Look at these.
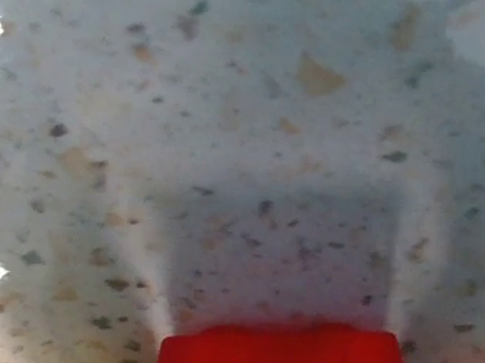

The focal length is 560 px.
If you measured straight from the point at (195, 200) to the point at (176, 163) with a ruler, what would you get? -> 0.6 cm
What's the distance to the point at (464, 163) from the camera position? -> 6.5 cm
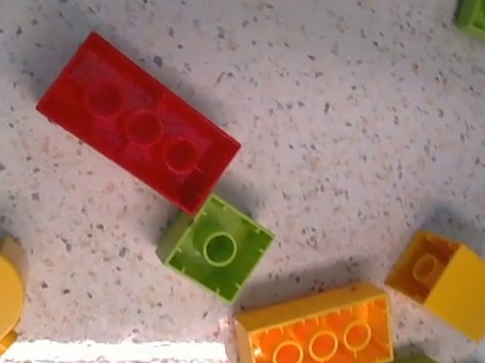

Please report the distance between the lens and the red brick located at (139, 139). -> 19.5 cm
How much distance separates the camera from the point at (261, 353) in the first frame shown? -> 7.6 cm
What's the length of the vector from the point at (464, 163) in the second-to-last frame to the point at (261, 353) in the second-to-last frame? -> 3.6 cm
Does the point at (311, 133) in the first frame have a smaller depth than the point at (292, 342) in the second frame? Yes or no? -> Yes
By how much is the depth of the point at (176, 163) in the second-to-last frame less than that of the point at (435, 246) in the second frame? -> 18.8 cm
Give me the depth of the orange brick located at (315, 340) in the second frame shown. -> 23.5 cm
